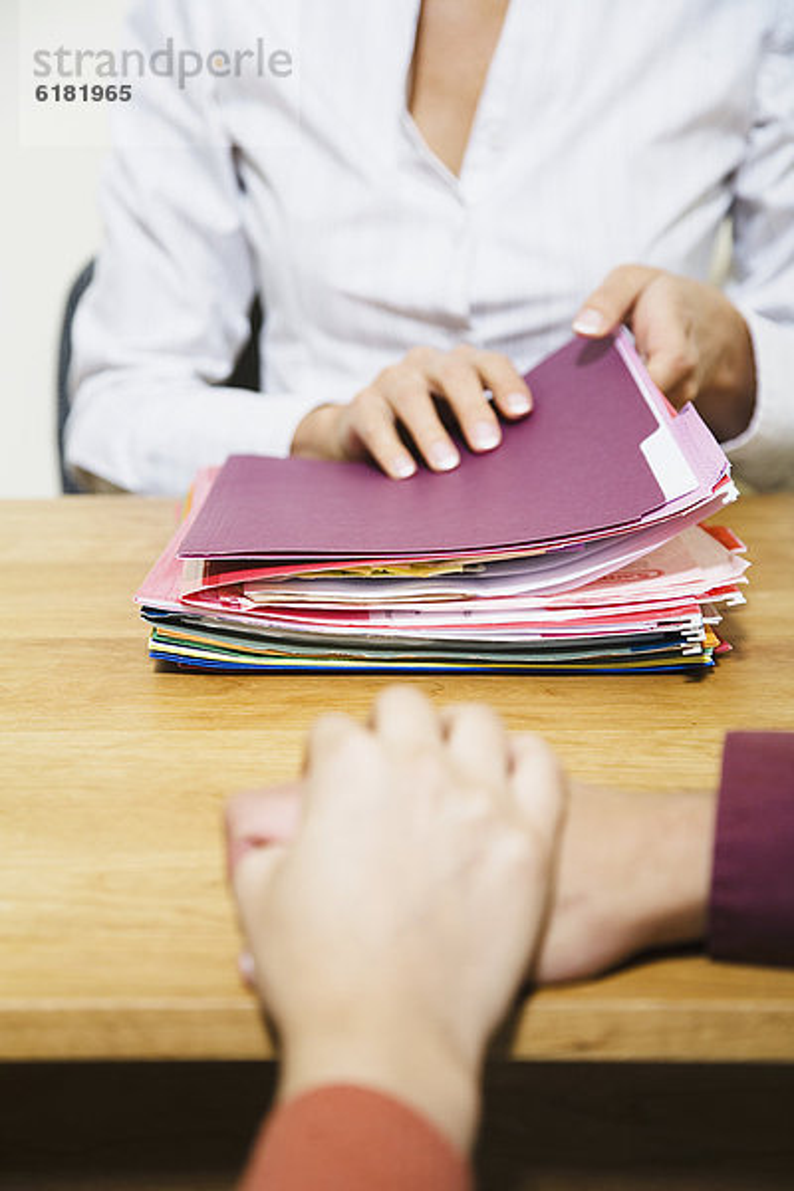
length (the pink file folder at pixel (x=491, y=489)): 280 millimeters
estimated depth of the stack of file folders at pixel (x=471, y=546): 804 millimeters
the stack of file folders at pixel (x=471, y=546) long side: 301 millimeters
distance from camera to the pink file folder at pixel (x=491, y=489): 879 millimeters
